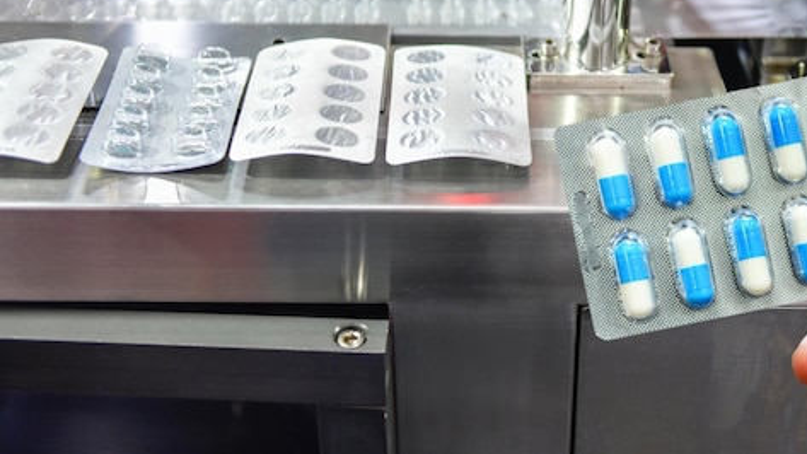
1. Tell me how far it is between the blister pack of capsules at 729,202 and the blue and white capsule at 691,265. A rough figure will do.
Roughly 2cm in a straight line.
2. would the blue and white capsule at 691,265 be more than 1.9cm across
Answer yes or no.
No.
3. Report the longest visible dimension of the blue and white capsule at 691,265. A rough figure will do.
Estimated 2cm.
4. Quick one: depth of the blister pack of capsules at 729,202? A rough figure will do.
Roughly 46cm.
